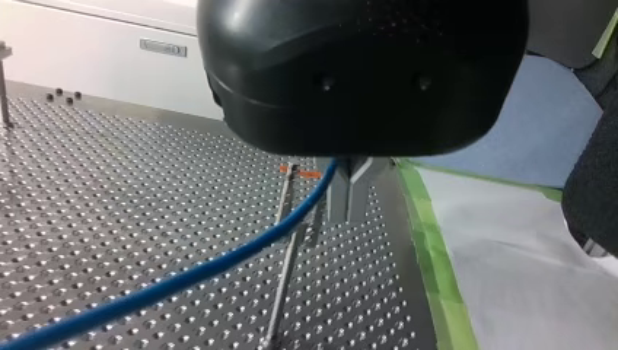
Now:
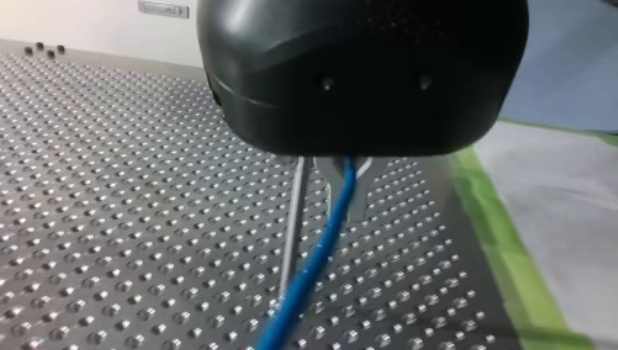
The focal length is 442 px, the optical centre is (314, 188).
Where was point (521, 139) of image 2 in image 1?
[474, 193]
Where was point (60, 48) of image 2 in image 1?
[77, 95]
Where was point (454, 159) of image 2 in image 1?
[413, 213]
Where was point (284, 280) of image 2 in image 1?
[272, 324]
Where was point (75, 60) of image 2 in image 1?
[90, 107]
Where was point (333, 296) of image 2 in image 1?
[307, 335]
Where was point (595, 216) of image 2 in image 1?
[524, 268]
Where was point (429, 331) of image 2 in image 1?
out of view
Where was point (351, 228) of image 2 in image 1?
[326, 276]
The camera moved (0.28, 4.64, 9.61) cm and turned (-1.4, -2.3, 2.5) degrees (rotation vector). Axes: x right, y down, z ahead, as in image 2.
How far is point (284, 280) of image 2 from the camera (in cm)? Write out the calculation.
Match in image 1: (272, 324)
Lens distortion: small
Corrected for the turn = (272, 324) rotated by (1.4, 2.3, -2.5) degrees = (296, 313)
Shift in y = 313 − 280 = 33 px
Pixels from centre = 313 − 188 = 125 px
Depth = (focal length × move down − pixels from centre × move ahead) ÷ shift = (442 × 4.64 − 125 × 9.61) ÷ 33 = (2050.88 − 1201.25) ÷ 33 = 849.63 ÷ 33 = 25.7 cm
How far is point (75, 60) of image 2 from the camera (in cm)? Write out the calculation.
Match in image 1: (90, 107)
Lens distortion: small
Corrected for the turn = (90, 107) rotated by (1.4, 2.3, -2.5) degrees = (107, 107)
Shift in y = 107 − 60 = 47 px
Pixels from centre = 107 − 188 = -81 px
Depth = (focal length × move down − pixels from centre × move ahead) ÷ shift = (442 × 4.64 − (-81) × 9.61) ÷ 47 = (2050.88 − (-778.41)) ÷ 47 = 2829.29 ÷ 47 = 60.2 cm
